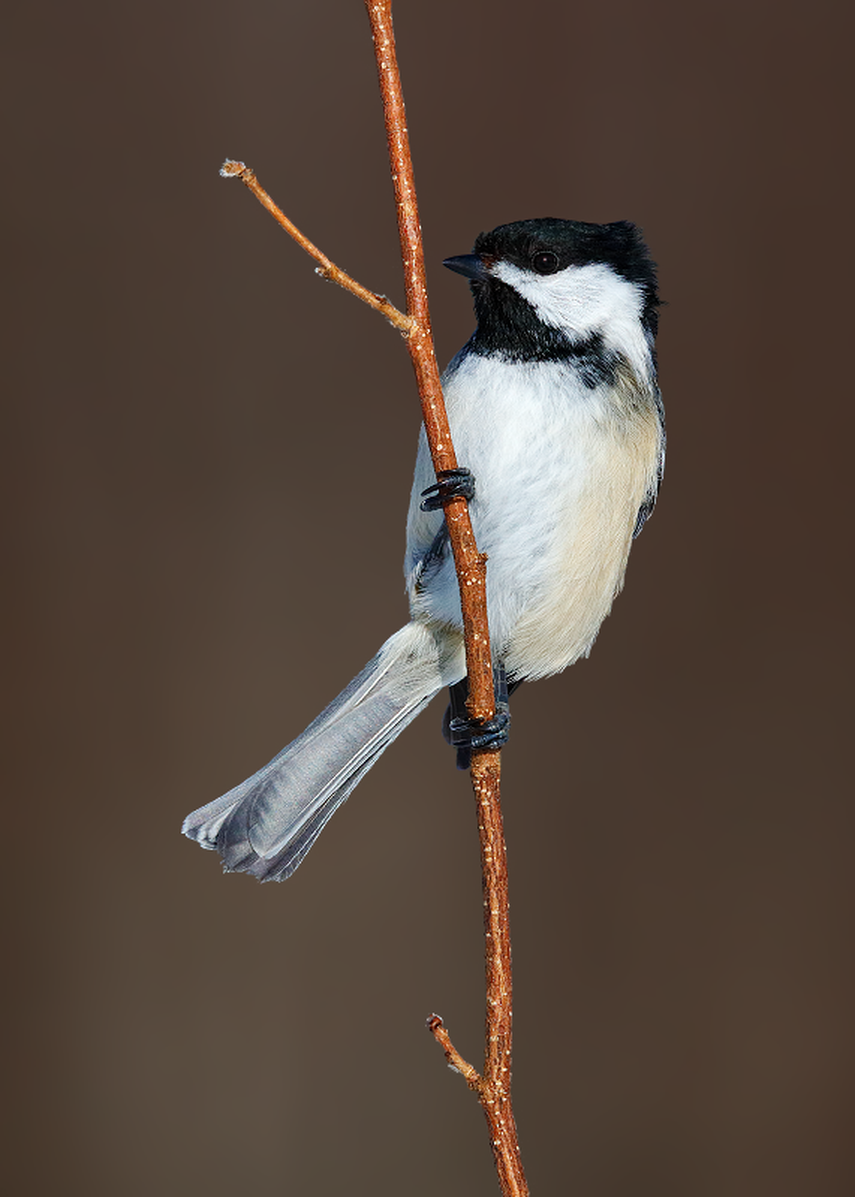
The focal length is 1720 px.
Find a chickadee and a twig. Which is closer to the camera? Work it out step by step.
Chickadee: at (524, 510), depth ≈ 30.4 cm
Twig: at (315, 252), depth ≈ 23.6 cm
Depths: 23.6 < 30.4
Answer: twig
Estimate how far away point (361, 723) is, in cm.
31.1
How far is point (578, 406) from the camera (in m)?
0.300
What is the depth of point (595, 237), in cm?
30.1
